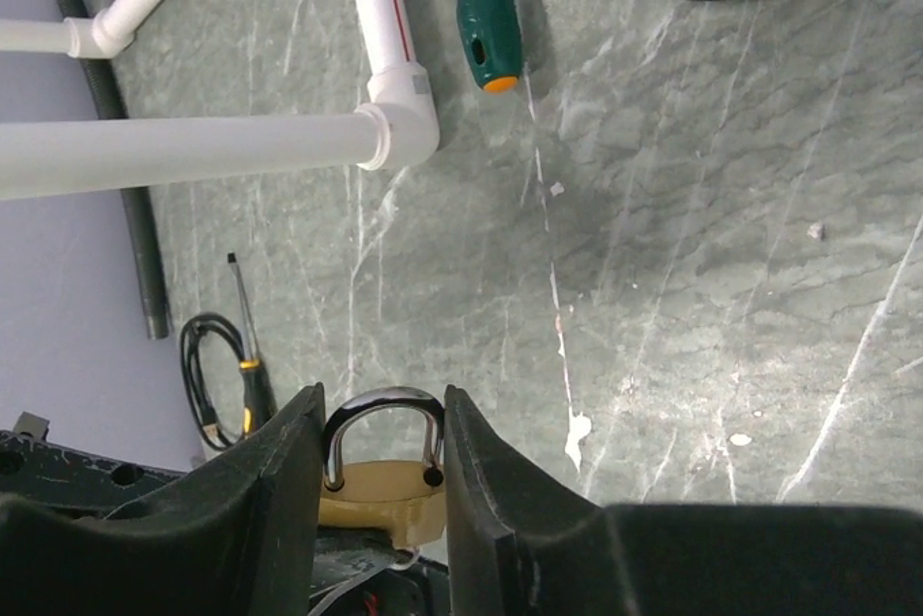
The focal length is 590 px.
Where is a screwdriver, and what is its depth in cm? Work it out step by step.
Pixel: (494, 55)
Edge pixels: (464, 46), (522, 46)
Size in the image = 522 − 464 = 58 px
Real size ≈ 2.6 cm
Depth = focal length × real size ÷ size in the image = 590 × 2.6 ÷ 58 = 26.4 cm
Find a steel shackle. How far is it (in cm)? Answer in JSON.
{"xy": [377, 402], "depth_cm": 13.0}
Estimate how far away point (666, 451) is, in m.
0.286
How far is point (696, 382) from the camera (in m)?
0.267
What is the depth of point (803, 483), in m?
0.246
